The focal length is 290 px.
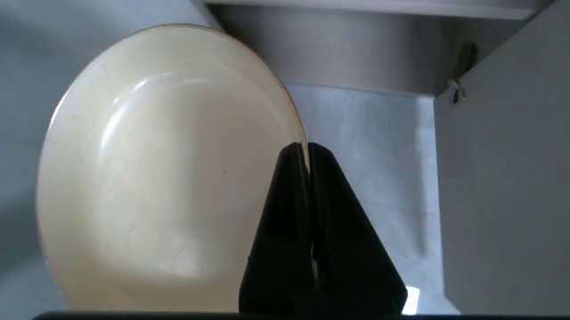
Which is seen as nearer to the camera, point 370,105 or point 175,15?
point 175,15

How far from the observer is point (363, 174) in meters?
0.74

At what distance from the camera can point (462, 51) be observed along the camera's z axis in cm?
51.3

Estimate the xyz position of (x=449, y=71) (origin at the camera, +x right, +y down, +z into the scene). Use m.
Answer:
(0.328, -0.175, 0.575)

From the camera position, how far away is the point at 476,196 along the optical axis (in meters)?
0.44

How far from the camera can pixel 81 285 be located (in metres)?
0.26

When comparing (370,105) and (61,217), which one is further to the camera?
(370,105)

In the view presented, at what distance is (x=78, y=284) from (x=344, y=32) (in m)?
0.65

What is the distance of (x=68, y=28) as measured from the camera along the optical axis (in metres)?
0.48

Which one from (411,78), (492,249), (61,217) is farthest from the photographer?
(411,78)

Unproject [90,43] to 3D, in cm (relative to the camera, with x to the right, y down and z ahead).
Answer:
(-36.0, -21.8, 54.1)

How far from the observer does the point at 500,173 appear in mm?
379

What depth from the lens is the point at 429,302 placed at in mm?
674

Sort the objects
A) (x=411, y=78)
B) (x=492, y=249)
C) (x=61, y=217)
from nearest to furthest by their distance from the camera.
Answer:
(x=61, y=217), (x=492, y=249), (x=411, y=78)

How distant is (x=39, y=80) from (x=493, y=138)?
84.6 cm

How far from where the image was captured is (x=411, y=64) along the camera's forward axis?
62.5 centimetres

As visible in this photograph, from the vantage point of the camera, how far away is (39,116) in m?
0.63

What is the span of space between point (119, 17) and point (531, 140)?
22.11 inches

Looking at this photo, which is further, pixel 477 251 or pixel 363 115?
pixel 363 115

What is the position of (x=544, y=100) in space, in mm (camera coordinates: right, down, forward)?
(273, -62, 304)

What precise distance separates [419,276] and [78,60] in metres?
0.94

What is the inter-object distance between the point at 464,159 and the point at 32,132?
85.2cm

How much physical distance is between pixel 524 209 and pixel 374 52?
431 millimetres
